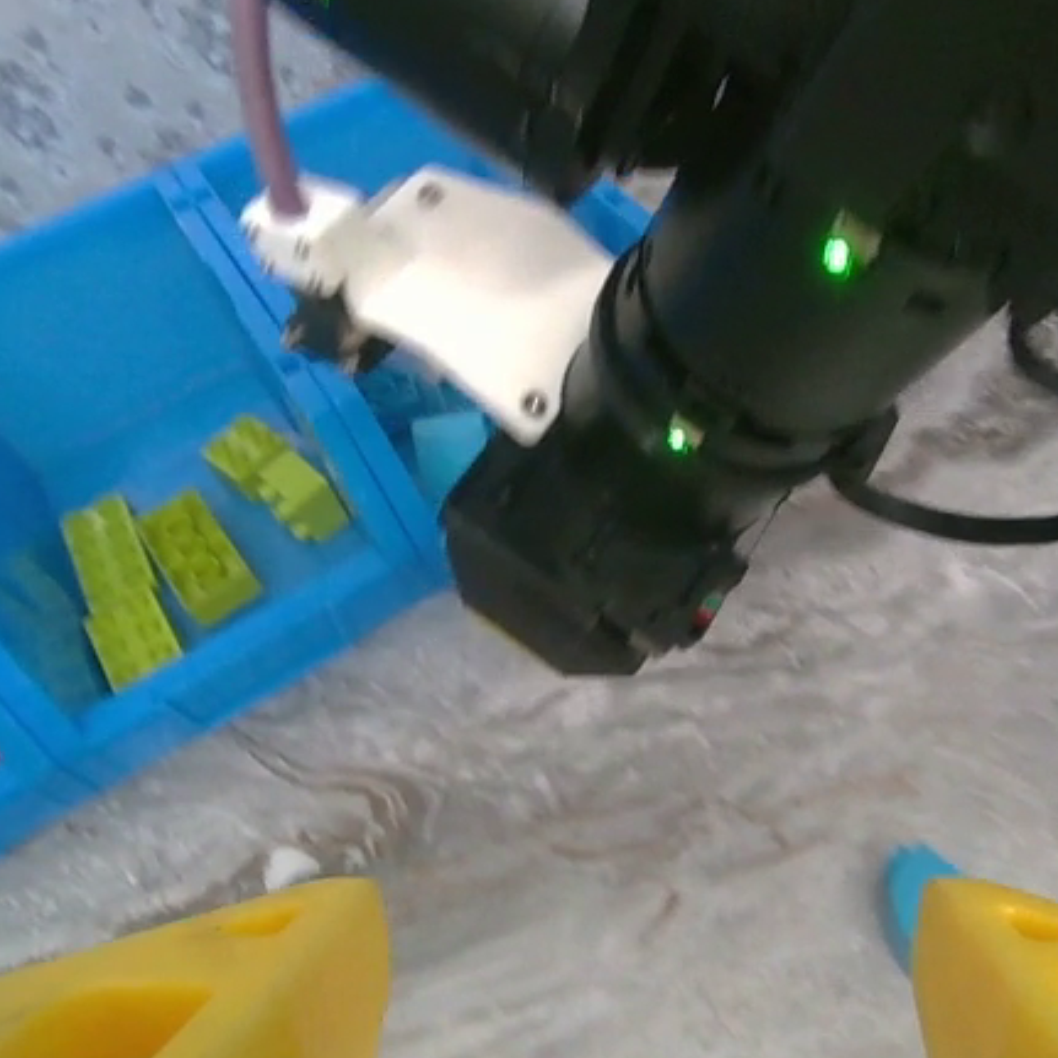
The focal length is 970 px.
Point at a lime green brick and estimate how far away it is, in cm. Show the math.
Pixel: (195, 556)
Edges: (167, 579), (229, 538)
Apparent span = √((229 - 167)² + (579 - 538)²) = 74 px
Actual span ≈ 3.2 cm
Depth = focal length · actual span / apparent span = 970 · 3.2 / 74 = 41.9 cm
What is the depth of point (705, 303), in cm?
15.8
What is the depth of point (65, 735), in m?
0.348
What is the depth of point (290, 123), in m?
0.463
